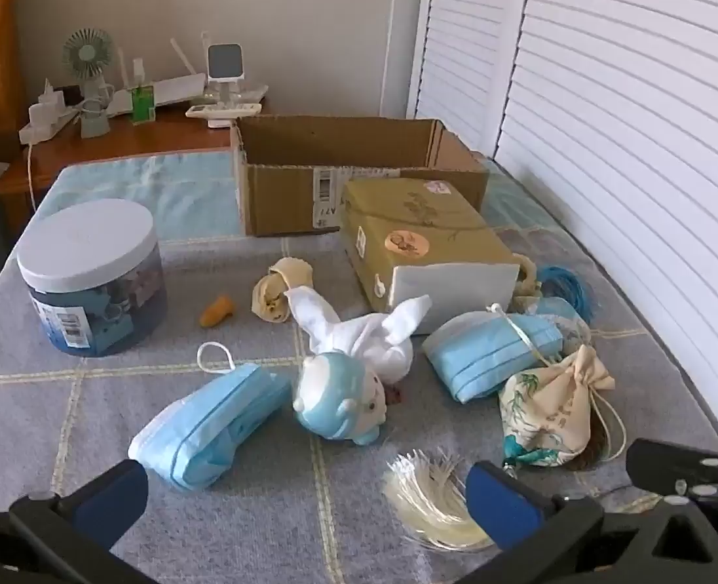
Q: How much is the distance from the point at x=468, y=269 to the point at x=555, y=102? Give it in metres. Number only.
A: 0.350
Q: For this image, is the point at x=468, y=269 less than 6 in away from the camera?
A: No.
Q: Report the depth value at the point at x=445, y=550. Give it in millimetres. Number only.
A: 213
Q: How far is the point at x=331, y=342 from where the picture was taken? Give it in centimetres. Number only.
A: 28.6
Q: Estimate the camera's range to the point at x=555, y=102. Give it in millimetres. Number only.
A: 532
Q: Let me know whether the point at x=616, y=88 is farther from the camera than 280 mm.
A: Yes.
